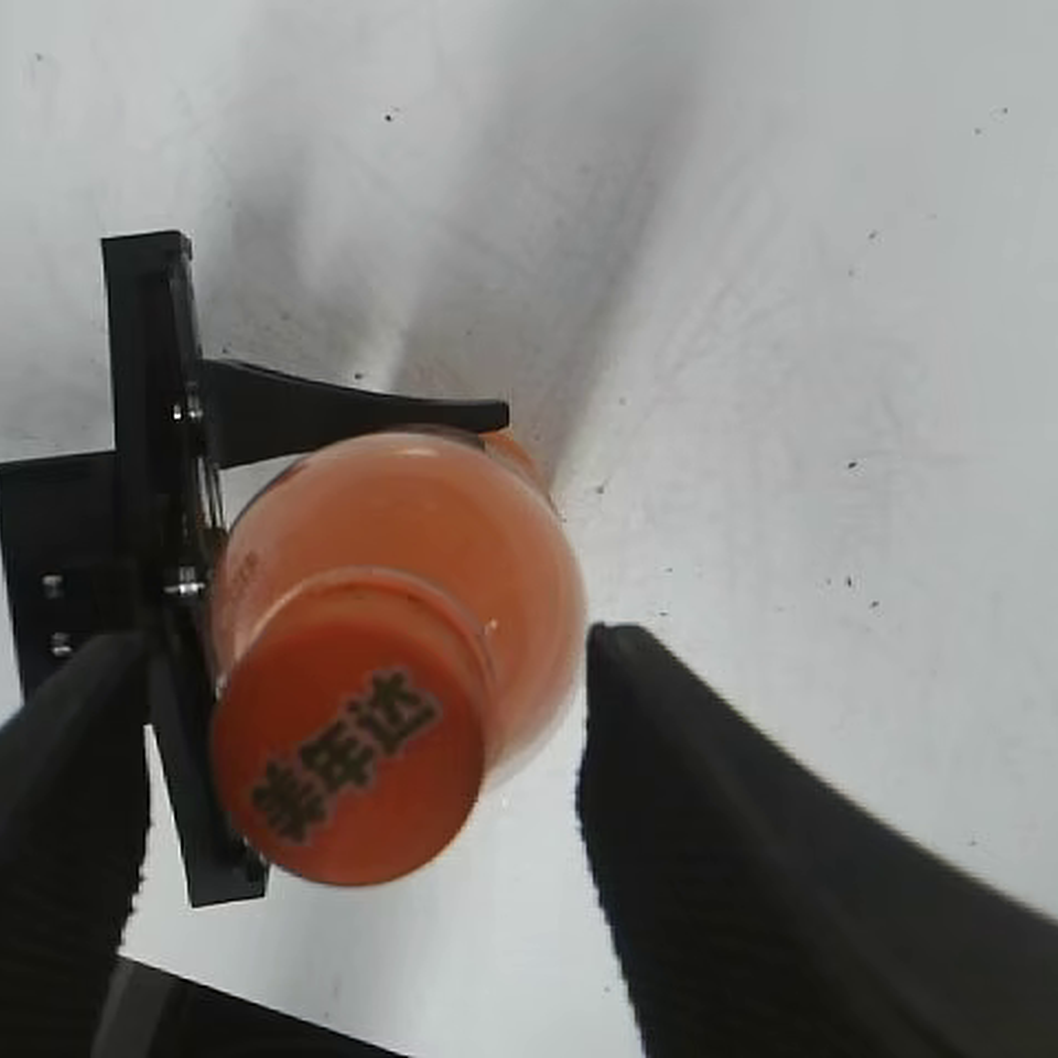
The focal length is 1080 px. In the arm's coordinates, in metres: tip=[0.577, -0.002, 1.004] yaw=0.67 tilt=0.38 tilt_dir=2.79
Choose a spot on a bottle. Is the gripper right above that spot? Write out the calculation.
Bottle: pixel (400, 594)
Where the gripper would land: (367, 715)
Gap right in the image: about 0.003 m
Gap up in the image: about 0.013 m
Image right, in the arm's axes = (cos(yaw), sin(yaw)) = (cos(0.67), sin(0.67)) = (0.784, 0.621)
Image up, in the arm's axes = (-sin(yaw), cos(yaw)) = (-0.621, 0.784)
Move = gap right * image right + gap up * image up = 0.003 * (0.784, 0.621) + 0.013 * (-0.621, 0.784) = (-0.006, 0.012) m
New position = tip + move = (0.577, -0.002) + (-0.006, 0.012) = (0.571, 0.010) m
Distance to move = sqrt((-0.006)^2 + 0.012^2) = 0.013 m
Lined up (within 0.02 m)? 0.013 < 0.02, so yes
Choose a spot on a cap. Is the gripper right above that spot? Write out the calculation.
Cap: pixel (351, 715)
Where the gripper would land: (367, 715)
Gap right in the image: about 0.000 m
Gap up in the image: about 0.004 m
Image right, in the arm's axes = (cos(yaw), sin(yaw)) = (cos(0.67), sin(0.67)) = (0.784, 0.621)
Image up, in the arm's axes = (-sin(yaw), cos(yaw)) = (-0.621, 0.784)
Move = gap right * image right + gap up * image up = 0.000 * (0.784, 0.621) + 0.004 * (-0.621, 0.784) = (-0.002, 0.003) m
New position = tip + move = (0.577, -0.002) + (-0.002, 0.003) = (0.575, 0.001) m
Distance to move = sqrt((-0.002)^2 + 0.003^2) = 0.004 m
Lined up (within 0.02 m)? 0.004 < 0.02, so yes
